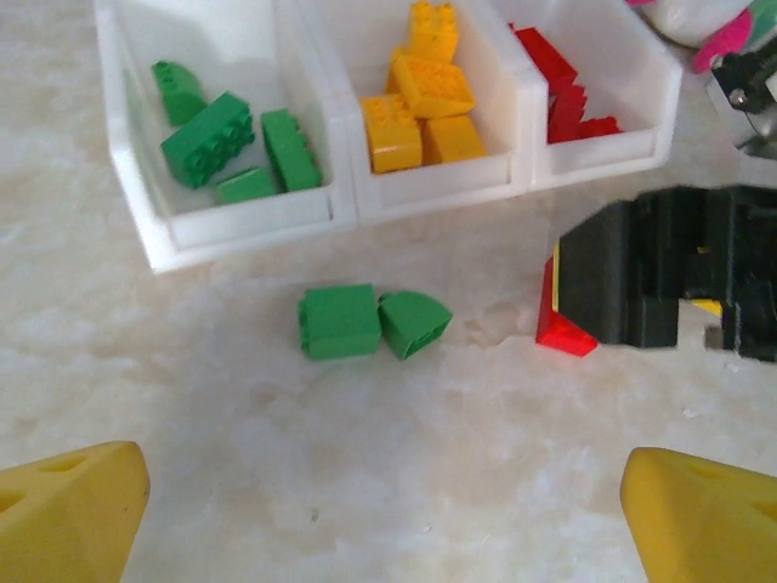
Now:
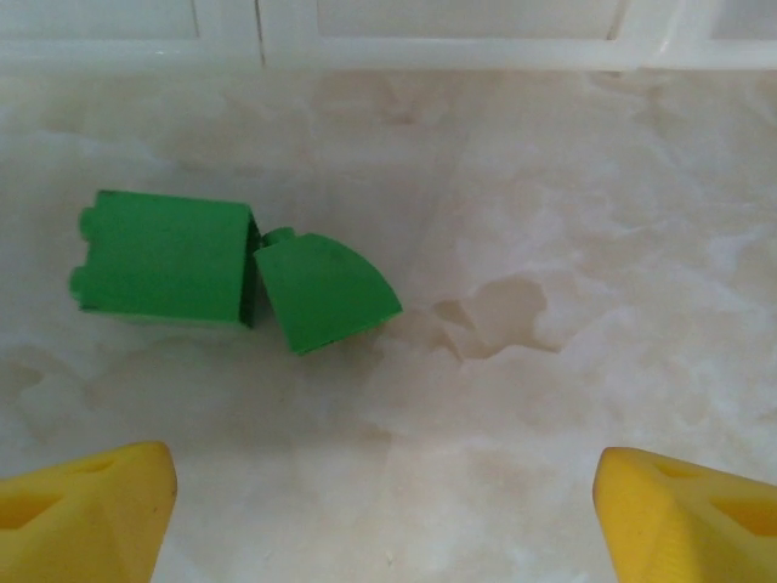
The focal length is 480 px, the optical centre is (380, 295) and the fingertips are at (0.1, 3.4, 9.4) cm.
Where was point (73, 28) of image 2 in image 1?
[276, 225]
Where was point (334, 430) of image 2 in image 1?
[431, 396]
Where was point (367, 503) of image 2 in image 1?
[459, 431]
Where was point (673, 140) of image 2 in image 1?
[557, 221]
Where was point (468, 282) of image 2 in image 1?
[476, 309]
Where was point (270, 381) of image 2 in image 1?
[391, 377]
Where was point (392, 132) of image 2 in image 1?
[417, 246]
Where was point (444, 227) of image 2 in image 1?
[456, 286]
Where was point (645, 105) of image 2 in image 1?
[538, 208]
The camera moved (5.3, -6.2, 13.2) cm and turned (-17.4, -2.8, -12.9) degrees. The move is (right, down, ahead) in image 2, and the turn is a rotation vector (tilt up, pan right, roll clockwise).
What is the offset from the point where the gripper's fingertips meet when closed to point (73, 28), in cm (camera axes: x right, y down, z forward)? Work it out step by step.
Same point in image 1: (276, 225)
Lens distortion: small
Corrected for the turn = (276, 225) rotated by (17.4, 2.8, 12.9) degrees = (328, 45)
Disparity in x = 328 − 73 = 255 px
Pixels from centre = 328 − 380 = -52 px
Depth = (focal length × move right − pixels from centre × move ahead) ÷ disparity = (480 × 5.3 − (-52) × 13.2) ÷ 255 = (2544 − (-686.4)) ÷ 255 = 3230.4 ÷ 255 = 12.7 cm
Right of the camera ≈ -8.3 cm
Down from the camera ≈ -7.2 cm
From the fingertips = (right, down, depth) − fingertips = (-8.3, -7.2, 12.7) − (0.1, 3.4, 9.4) = (-8.4, -10.6, 3.3) cm
Between the fingers? no
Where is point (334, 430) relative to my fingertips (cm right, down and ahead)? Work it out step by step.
Same point in image 1: (431, 396)
Lens distortion: small
Corrected for the turn = (431, 396) rotated by (17.4, 2.8, 12.9) degrees = (446, 261)
Disparity in y = 261 − 430 = -169 px
Pixels from centre = 261 − 295 = -34 px
Depth = (focal length × move down − pixels from centre × move ahead) ÷ disparity = (480 × (-6.2) − (-34) × 13.2) ÷ (-169) = (-2976 − (-448.8)) ÷ (-169) = -2527.2 ÷ (-169) = 15.0 cm
Right of the camera = (x − centre x) × depth ÷ focal length = (334 − 380) × 15.0 ÷ 480 = -1.4 cm
Down from the camera = (y − centre y) × depth ÷ focal length = (430 − 295) × 15.0 ÷ 480 = 4.2 cm
From the fingertips = (right, down, depth) − fingertips = (-1.4, 4.2, 15.0) − (0.1, 3.4, 9.4) = (-1.5, 0.8, 5.6) cm
Between the fingers? no
